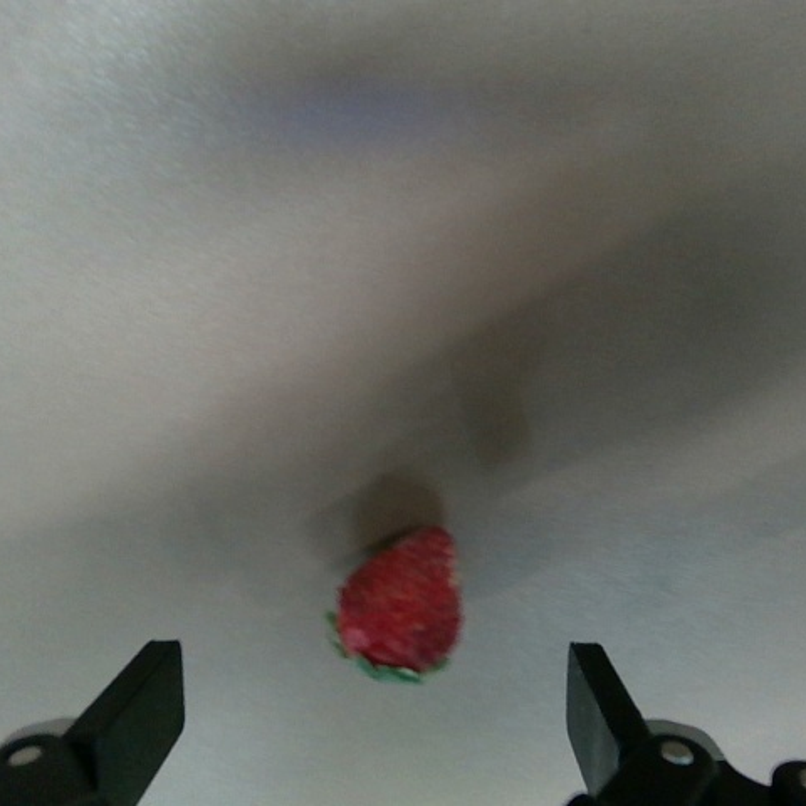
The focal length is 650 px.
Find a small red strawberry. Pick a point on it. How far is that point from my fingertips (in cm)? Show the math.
Where the fingertips would meet: at (377, 656), depth ~ 16.4 cm
Small red strawberry: at (397, 622), depth ~ 14.8 cm
Ahead = object depth - fingertip depth = 14.8 - 16.4 = -1.6 cm
Right of the fingertips ~ 0.5 cm
Down from the fingertips ~ -1.4 cm
Total distance = sqrt(ahead**2 + right**2 + down**2) = sqrt((-1.6)**2 + 0.5**2 + (-1.4)**2) = 2.2 cm
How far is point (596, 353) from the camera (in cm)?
14.2
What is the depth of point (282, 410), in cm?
14.6
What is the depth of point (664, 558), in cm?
17.1
